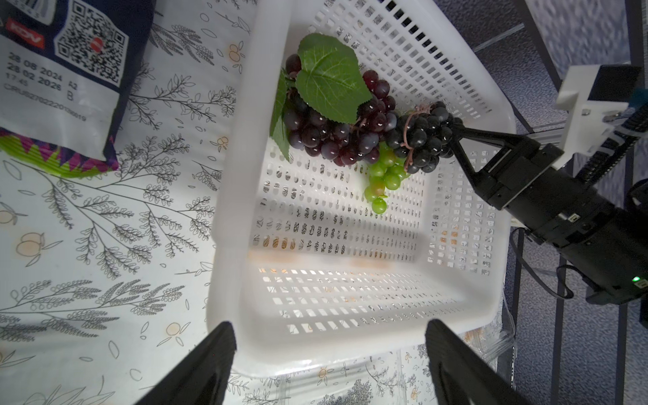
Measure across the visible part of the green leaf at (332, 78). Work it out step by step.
Real size ≈ 6.8 cm
Opposite edges: (300, 58), (366, 100)
Apparent size = √((366 - 300)² + (100 - 58)²) = 78 px
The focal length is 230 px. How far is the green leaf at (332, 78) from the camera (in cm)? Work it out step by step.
Distance = focal length · real size / apparent size = 230 · 6.8 / 78 = 20.1 cm
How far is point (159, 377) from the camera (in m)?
0.176
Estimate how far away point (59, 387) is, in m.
0.147
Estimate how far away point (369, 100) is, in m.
0.217
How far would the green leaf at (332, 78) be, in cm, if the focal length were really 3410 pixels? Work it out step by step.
Distance = focal length · real size / apparent size = 3410 · 6.8 / 78 = 297.3 cm
